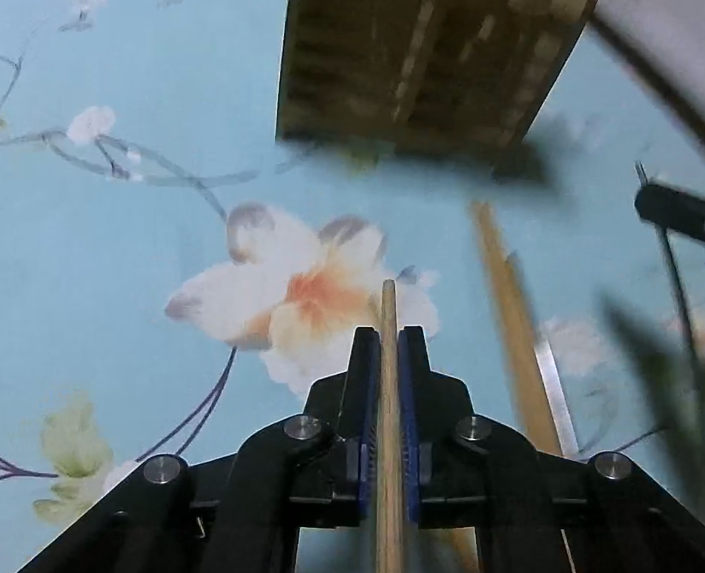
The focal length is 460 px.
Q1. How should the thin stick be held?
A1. Gently, without bending it.

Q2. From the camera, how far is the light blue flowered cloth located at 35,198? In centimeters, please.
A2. 19.1 centimetres.

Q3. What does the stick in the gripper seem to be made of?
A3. It seems to be made of wood.

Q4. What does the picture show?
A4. A black gripper holds a thin wooden stick above a light blue floral cloth, with a brown object and other slender items nearby.

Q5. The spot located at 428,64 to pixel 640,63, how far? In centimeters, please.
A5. 45.8 centimetres.

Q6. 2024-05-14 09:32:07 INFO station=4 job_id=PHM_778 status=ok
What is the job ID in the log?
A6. PHM_778

